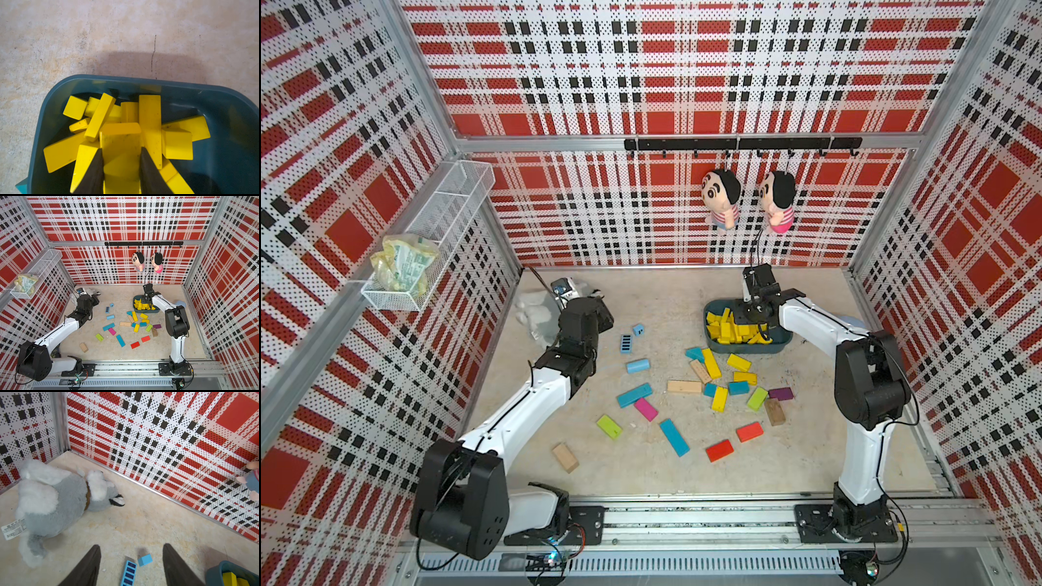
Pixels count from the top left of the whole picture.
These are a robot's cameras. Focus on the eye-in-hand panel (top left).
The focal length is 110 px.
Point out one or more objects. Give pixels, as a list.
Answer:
- tub (132, 80)

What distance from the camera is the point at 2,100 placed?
0.19m

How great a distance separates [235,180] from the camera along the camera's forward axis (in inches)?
5.51

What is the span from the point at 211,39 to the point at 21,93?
1.192 ft

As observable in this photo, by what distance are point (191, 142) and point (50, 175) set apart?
183mm

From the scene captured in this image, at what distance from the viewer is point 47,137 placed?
132 mm

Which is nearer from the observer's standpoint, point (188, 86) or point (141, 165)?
point (141, 165)

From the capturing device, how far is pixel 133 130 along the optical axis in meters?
0.08

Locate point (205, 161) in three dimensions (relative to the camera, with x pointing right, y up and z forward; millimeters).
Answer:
(112, -90, 174)

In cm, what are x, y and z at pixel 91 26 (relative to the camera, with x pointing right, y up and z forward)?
(-7.7, 13.0, 20.9)

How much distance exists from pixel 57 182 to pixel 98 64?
0.18 metres

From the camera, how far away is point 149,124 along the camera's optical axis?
6.01 inches

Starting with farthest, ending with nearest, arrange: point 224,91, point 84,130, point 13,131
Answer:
point 13,131
point 84,130
point 224,91

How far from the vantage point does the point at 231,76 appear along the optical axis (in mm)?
193

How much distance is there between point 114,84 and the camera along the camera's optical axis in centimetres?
13.9

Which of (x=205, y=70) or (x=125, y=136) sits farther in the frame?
(x=205, y=70)

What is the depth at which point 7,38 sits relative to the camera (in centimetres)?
20.9

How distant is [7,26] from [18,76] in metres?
0.12
